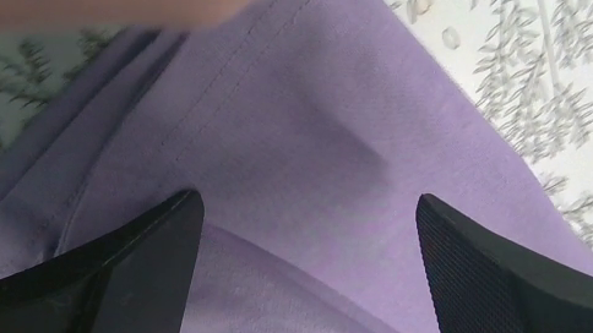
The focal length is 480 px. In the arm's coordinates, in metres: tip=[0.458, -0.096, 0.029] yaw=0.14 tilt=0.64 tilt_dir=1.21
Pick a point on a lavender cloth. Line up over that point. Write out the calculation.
Lavender cloth: pixel (306, 114)
Going straight down, the gripper lands at: (293, 191)
Error right in the picture: about 0.005 m
Error up in the picture: about 0.027 m
Picture right, in the arm's axes = (cos(yaw), sin(yaw)) = (cos(0.14), sin(0.14)) = (0.990, 0.140)
Picture up, in the arm's axes = (-sin(yaw), cos(yaw)) = (-0.140, 0.990)
Move = error right * picture right + error up * picture up = 0.005 * (0.990, 0.140) + 0.027 * (-0.140, 0.990) = (0.001, 0.027) m
New position = tip + move = (0.458, -0.096) + (0.001, 0.027) = (0.459, -0.069) m
Length of the move = sqrt(0.001^2 + 0.027^2) = 0.027 m
Already lined up (within 0.02 m)? 0.027 >= 0.02, so no
